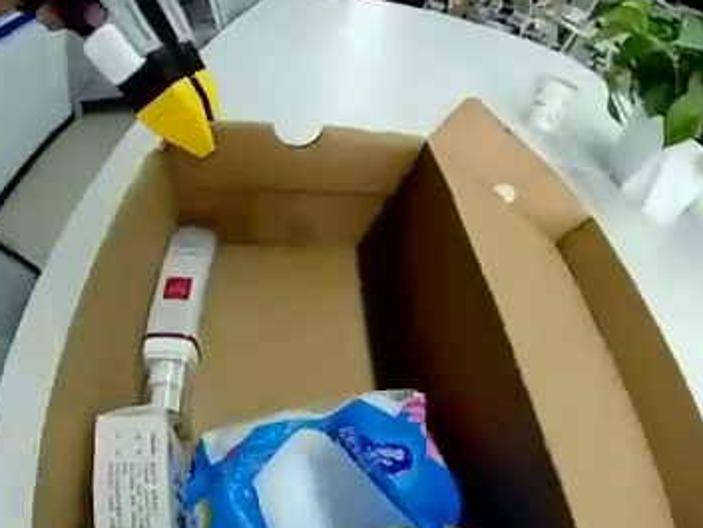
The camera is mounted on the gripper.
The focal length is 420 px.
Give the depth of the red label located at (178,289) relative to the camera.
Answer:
Approx. 206 millimeters
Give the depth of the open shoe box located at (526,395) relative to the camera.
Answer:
Approx. 125 millimeters
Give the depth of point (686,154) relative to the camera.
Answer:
Approx. 395 millimeters
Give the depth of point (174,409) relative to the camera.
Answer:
Approx. 168 millimeters
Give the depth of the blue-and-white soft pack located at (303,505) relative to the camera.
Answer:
Approx. 108 millimeters
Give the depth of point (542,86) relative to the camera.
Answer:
Approx. 552 millimeters
